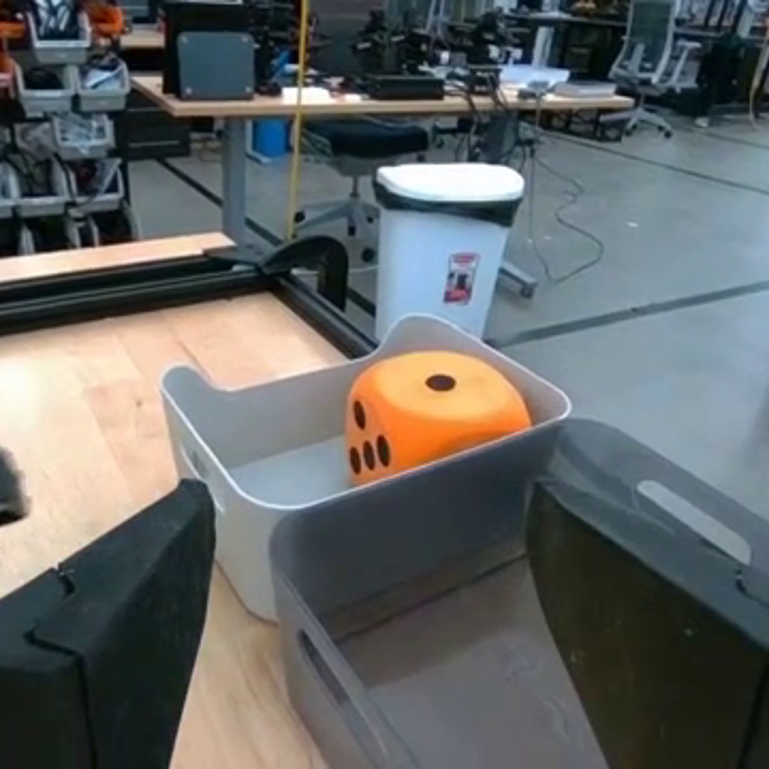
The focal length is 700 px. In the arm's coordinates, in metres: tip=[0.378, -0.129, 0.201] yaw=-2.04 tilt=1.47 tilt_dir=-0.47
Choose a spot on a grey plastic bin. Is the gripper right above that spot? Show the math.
Grey plastic bin: pixel (421, 663)
Spot straight below the gripper: below the image
Error right in the image ≈ 0.048 m
Error up in the image ≈ 0.141 m
Image right, in the arm's axes = (cos(yaw), sin(yaw)) = (cos(-2.04), sin(-2.04)) = (-0.452, -0.892)
Image up, in the arm's axes = (-sin(yaw), cos(yaw)) = (0.892, -0.452)
Move = error right × image right + error up × image up = 0.048 × (-0.452, -0.892) + 0.141 × (0.892, -0.452) = (0.104, -0.107) m
Target = tip + move = (0.378, -0.129) + (0.104, -0.107) = (0.482, -0.236) m
Distance to move = √(0.104² + (-0.107)²) = 0.149 m
Lined up (within 0.02 m)? 0.149 ≥ 0.02, so no
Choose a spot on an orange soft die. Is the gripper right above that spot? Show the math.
Orange soft die: pixel (436, 404)
Spot straight below the gripper: below the image
Error right in the image ≈ 0.060 m
Error up in the image ≈ 0.224 m
Image right, in the arm's axes = (cos(yaw), sin(yaw)) = (cos(-2.04), sin(-2.04)) = (-0.452, -0.892)
Image up, in the arm's axes = (-sin(yaw), cos(yaw)) = (0.892, -0.452)
Move = error right × image right + error up × image up = 0.060 × (-0.452, -0.892) + 0.224 × (0.892, -0.452) = (0.173, -0.155) m
Target = tip + move = (0.378, -0.129) + (0.173, -0.155) = (0.551, -0.284) m
Distance to move = √(0.173² + (-0.155)²) = 0.232 m
Lined up (within 0.02 m)? 0.232 ≥ 0.02, so no
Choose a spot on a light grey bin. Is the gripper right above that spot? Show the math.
Light grey bin: pixel (257, 436)
Spot straight below the gripper: below the image
Error right in the image ≈ -0.036 m
Error up in the image ≈ 0.280 m
Image right, in the arm's axes = (cos(yaw), sin(yaw)) = (cos(-2.04), sin(-2.04)) = (-0.452, -0.892)
Image up, in the arm's axes = (-sin(yaw), cos(yaw)) = (0.892, -0.452)
Move = error right × image right + error up × image up = -0.036 × (-0.452, -0.892) + 0.280 × (0.892, -0.452) = (0.266, -0.094) m
Target = tip + move = (0.378, -0.129) + (0.266, -0.094) = (0.644, -0.223) m
Distance to move = √(0.266² + (-0.094)²) = 0.282 m
Lined up (within 0.02 m)? 0.282 ≥ 0.02, so no
